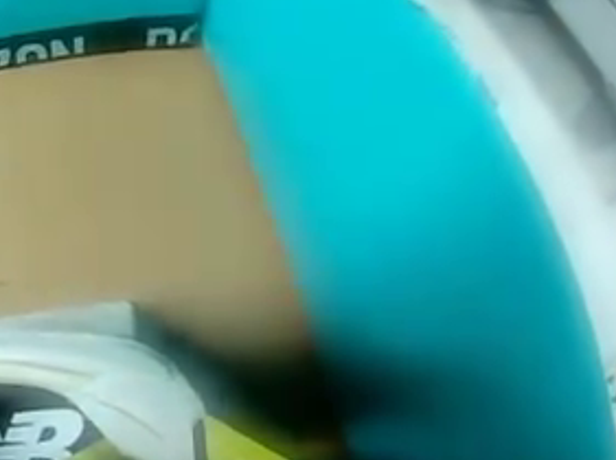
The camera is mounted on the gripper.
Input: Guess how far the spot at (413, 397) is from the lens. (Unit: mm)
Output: Roughly 164mm.
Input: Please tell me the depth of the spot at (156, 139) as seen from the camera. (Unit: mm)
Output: Roughly 241mm.
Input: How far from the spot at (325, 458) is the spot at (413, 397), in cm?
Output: Roughly 6.8cm.
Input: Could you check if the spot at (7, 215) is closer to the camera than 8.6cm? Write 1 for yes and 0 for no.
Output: 0
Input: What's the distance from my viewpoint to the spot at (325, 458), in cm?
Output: Roughly 20.3cm.
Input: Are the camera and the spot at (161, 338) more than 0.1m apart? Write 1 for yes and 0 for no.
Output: 1
